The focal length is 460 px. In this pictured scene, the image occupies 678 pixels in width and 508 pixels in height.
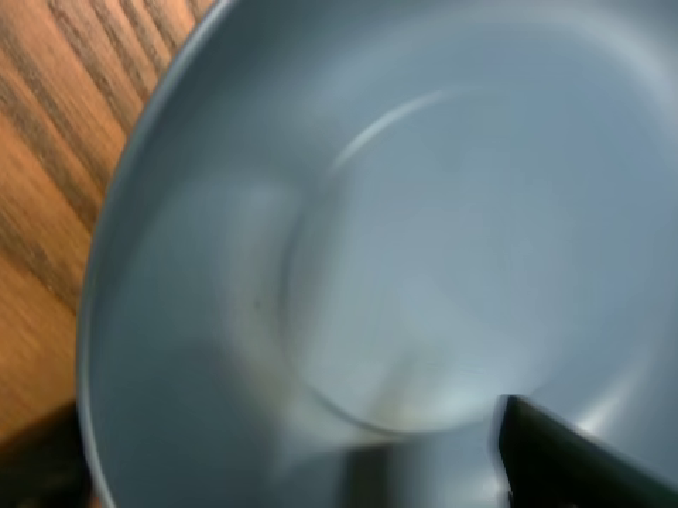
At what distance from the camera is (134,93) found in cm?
10.3

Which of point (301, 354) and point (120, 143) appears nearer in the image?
point (120, 143)

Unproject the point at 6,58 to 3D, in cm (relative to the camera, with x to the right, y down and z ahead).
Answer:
(-7.2, -4.3, 9.3)

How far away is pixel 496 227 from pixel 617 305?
0.05 metres

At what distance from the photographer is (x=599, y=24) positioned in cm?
11.9

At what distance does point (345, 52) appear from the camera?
0.335ft

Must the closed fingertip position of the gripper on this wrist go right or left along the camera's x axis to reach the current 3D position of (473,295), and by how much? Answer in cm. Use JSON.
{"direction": "right", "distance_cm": 4.8}

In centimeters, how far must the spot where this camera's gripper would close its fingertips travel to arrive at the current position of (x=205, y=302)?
3.4

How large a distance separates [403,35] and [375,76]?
0.01 meters

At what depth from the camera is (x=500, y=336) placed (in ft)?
0.48

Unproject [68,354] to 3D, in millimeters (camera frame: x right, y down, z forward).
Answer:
(-73, 27, 118)

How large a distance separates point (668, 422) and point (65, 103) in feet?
0.65

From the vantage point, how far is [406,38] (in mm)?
107

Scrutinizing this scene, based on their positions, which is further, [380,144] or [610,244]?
[610,244]

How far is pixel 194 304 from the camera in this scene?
0.10 m

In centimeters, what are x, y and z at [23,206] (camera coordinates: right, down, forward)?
(-7.6, -1.1, 10.4)

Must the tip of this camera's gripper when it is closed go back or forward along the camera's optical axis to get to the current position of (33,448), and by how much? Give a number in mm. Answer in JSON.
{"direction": "back", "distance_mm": 28}

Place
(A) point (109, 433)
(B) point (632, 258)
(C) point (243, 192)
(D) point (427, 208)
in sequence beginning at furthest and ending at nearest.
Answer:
(B) point (632, 258) > (D) point (427, 208) > (C) point (243, 192) > (A) point (109, 433)

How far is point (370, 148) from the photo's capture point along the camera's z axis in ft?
0.38

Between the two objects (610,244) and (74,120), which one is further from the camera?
(610,244)

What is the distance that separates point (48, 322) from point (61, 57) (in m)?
0.07

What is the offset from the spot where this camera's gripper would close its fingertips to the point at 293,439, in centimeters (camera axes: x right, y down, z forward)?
(-0.5, 1.9, 3.6)

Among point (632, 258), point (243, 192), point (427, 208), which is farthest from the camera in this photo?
point (632, 258)

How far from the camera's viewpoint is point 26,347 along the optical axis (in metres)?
0.12

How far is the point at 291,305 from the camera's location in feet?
0.41

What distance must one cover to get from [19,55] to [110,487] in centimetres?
9.2

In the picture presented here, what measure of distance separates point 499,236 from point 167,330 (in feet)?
0.31
